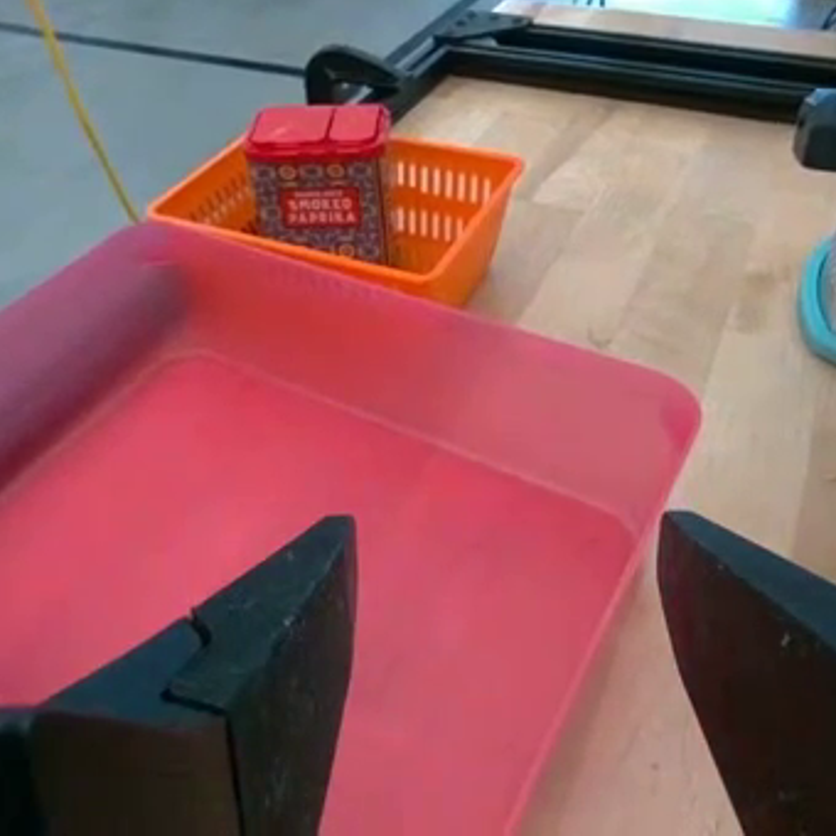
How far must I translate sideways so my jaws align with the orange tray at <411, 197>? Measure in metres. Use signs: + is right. -0.02
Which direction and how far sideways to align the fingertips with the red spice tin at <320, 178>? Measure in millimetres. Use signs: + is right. -61
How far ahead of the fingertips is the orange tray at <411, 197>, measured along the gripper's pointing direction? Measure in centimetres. 34
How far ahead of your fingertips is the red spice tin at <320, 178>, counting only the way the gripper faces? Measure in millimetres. 283
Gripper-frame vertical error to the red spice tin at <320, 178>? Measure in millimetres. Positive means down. -27
